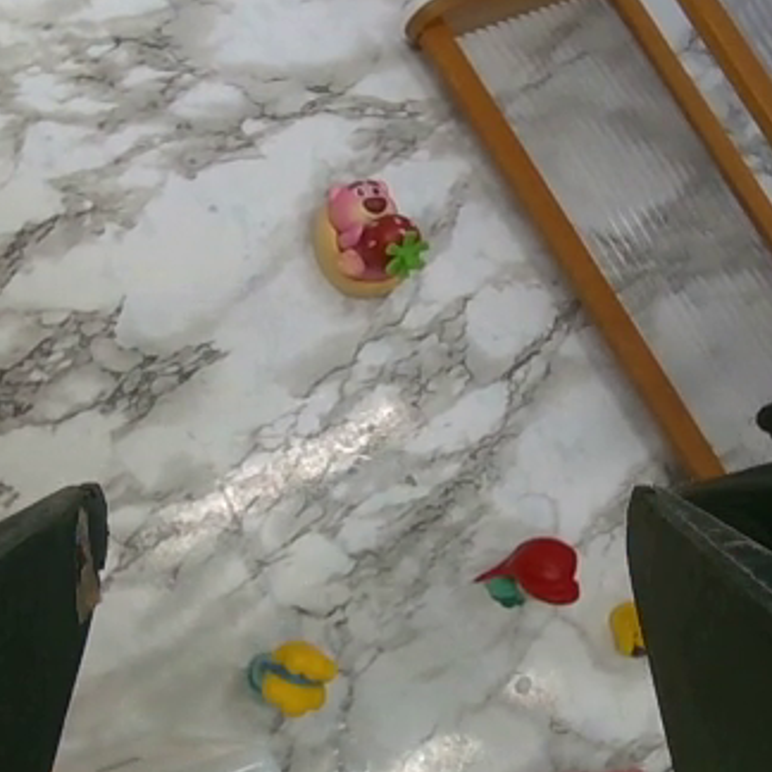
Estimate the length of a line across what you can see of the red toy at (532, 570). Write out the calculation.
Real size ≈ 4.9 cm
Edges: (484, 573), (575, 569)
Size in pixels = √((575 − 484)² + (573 − 569)²) = 91 px
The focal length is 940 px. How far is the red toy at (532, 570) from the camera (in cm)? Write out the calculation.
Distance = focal length × real size / size in pixels = 940 × 4.9 / 91 = 50.6 cm
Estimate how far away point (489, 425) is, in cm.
53.2
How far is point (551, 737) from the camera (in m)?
0.491
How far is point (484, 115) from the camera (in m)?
0.568
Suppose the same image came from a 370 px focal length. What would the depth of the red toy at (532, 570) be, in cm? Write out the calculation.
Distance = focal length × real size / size in pixels = 370 × 4.9 / 91 = 19.9 cm
